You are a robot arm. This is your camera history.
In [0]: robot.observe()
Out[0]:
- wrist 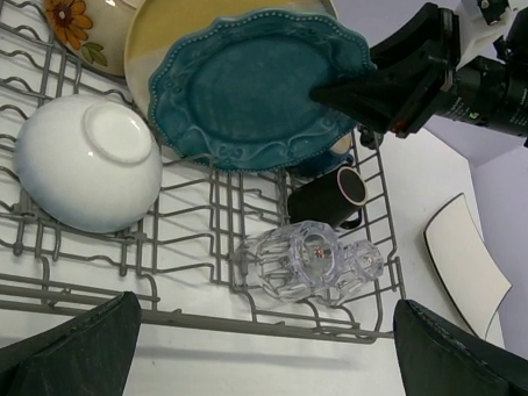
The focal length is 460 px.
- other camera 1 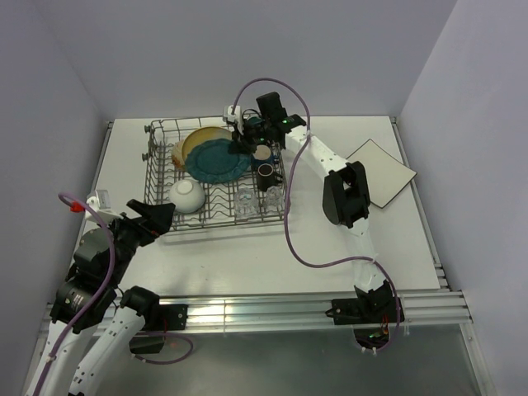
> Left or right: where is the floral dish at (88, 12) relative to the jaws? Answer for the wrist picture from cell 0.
Easy: left.
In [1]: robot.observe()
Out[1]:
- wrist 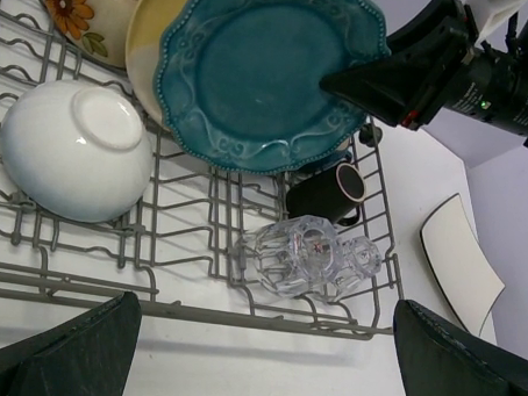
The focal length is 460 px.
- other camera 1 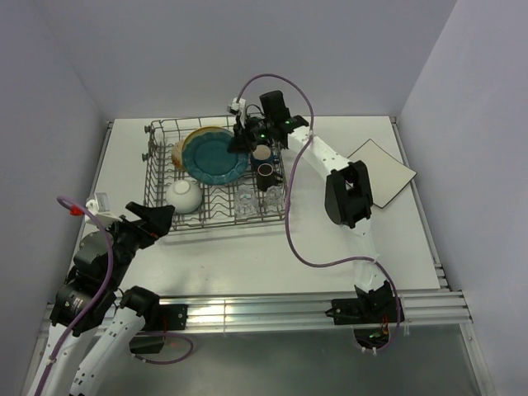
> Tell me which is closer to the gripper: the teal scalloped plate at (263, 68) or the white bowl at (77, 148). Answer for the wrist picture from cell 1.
The closer one is the white bowl.
